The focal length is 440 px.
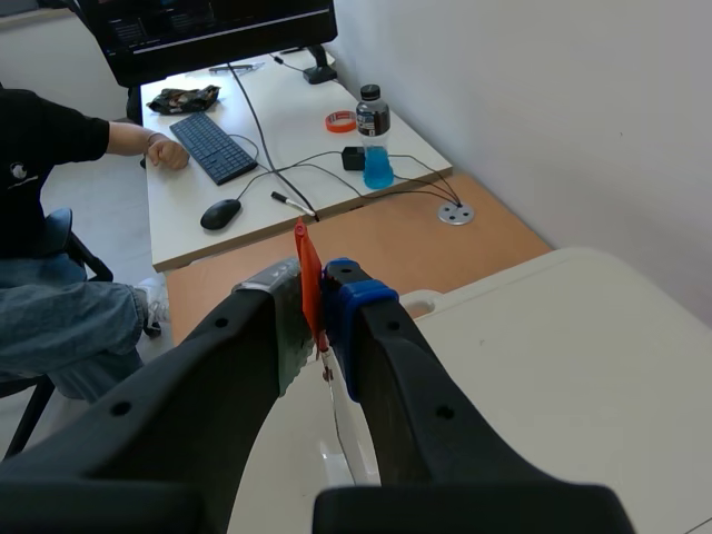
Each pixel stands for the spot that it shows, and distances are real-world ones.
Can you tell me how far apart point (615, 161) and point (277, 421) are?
57.6cm

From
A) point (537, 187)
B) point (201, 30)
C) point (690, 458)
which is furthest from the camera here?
point (201, 30)

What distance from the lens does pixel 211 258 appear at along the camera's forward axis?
891mm

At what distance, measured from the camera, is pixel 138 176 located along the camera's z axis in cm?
245.9

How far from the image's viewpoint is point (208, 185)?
106.6 cm

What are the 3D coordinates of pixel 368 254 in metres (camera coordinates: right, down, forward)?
(0.013, -0.020, 0.856)

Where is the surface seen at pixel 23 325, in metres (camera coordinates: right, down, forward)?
(-0.697, 0.125, 0.885)

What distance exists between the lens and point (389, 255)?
0.850 m

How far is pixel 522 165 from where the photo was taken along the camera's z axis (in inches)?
32.35

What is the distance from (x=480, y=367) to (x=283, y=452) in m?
0.199

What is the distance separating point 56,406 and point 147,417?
1751 millimetres

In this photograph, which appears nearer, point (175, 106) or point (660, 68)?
point (660, 68)

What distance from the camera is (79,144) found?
3.844 feet

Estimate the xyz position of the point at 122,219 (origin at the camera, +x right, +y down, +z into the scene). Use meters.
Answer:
(-1.206, -0.227, 2.178)

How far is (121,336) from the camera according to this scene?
1015 millimetres

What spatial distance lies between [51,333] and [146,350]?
0.686 metres

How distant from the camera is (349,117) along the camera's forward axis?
1.225 meters

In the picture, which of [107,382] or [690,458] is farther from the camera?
[107,382]

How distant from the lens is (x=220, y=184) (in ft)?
3.482

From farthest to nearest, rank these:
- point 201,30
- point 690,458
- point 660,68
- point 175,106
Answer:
point 175,106
point 201,30
point 660,68
point 690,458

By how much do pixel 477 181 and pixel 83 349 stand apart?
95.9 centimetres

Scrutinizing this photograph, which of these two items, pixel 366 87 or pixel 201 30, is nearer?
pixel 366 87

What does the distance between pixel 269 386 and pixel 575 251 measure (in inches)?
19.40
